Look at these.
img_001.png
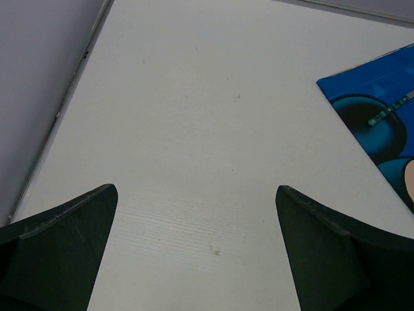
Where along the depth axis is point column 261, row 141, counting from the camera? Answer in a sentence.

Seen from the camera, point column 261, row 141 lies at a depth of 0.460 meters.

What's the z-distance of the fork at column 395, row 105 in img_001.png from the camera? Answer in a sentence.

In camera coordinates, the fork at column 395, row 105 in img_001.png has a depth of 0.508 meters.

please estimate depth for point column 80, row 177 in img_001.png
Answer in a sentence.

The z-distance from the camera to point column 80, row 177 in img_001.png is 0.408 meters.

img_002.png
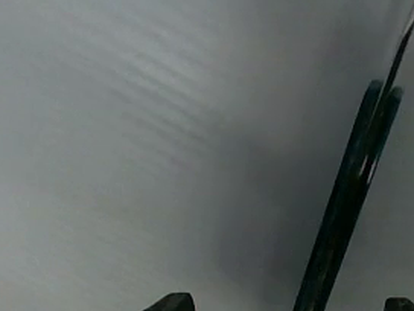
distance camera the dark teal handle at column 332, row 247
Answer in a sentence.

The depth at the dark teal handle at column 332, row 247 is 0.153 meters.

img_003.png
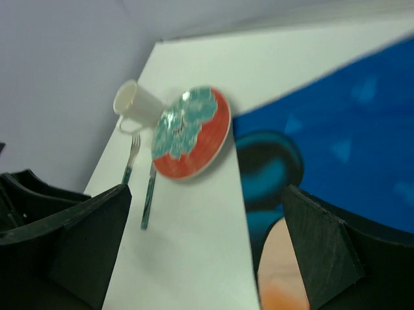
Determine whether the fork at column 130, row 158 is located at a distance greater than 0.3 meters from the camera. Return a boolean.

True

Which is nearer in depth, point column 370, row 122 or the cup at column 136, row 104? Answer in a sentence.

Between point column 370, row 122 and the cup at column 136, row 104, the one closer to the camera is point column 370, row 122.

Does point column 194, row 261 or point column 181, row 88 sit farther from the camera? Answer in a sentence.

Looking at point column 194, row 261 and point column 181, row 88, the one further back is point column 181, row 88.

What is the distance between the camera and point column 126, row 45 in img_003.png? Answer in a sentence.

The distance between the camera and point column 126, row 45 in img_003.png comes out to 0.787 meters.

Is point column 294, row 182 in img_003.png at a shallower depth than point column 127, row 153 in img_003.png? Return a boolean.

True

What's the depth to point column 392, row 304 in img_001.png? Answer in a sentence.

Relative to the camera, point column 392, row 304 in img_001.png sits at a depth of 0.061 meters.

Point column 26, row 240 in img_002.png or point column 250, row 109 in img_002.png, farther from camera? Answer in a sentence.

Between point column 250, row 109 in img_002.png and point column 26, row 240 in img_002.png, the one that lies farther from the camera is point column 26, row 240 in img_002.png.

